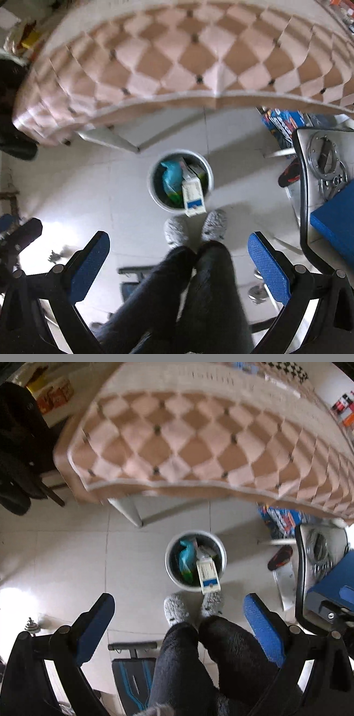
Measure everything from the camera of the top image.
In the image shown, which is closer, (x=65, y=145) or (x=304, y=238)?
(x=304, y=238)

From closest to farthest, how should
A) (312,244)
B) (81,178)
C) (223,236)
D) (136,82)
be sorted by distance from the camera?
(136,82)
(312,244)
(223,236)
(81,178)

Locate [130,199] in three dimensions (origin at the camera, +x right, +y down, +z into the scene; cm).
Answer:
(-26.7, 13.0, 93.9)

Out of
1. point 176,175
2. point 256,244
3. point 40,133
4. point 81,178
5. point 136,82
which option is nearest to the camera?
point 256,244

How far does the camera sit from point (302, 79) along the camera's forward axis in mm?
177

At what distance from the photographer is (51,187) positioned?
105.3cm

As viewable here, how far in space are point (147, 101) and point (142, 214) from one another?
0.749 m

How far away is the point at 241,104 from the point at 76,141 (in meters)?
1.130

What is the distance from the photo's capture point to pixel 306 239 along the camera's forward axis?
0.398 meters

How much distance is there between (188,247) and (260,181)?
523 mm

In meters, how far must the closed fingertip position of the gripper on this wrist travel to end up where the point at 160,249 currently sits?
0.857

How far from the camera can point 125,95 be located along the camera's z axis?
24.6 centimetres

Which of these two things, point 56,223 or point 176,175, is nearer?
point 176,175

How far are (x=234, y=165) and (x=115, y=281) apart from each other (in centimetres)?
106.0

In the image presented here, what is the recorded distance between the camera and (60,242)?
1.017m

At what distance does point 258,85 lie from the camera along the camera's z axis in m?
0.220

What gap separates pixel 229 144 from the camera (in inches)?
34.24

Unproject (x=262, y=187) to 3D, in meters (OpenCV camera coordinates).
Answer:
(0.466, 0.054, 0.829)

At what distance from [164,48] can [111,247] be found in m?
1.062

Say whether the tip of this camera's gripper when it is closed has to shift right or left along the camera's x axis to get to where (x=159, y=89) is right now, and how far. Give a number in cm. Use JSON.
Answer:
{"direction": "left", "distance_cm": 3.1}

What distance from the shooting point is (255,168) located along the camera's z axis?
840 millimetres

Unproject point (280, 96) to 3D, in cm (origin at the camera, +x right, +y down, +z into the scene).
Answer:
(18.6, -14.9, 23.7)

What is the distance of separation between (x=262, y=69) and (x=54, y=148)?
142.8 centimetres

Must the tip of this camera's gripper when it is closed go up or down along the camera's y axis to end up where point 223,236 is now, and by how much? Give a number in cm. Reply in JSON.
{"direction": "down", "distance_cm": 26.1}

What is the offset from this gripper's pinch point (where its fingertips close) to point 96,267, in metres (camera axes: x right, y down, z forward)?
(-0.050, 0.011, -0.047)

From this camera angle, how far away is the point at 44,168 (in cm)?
107.9
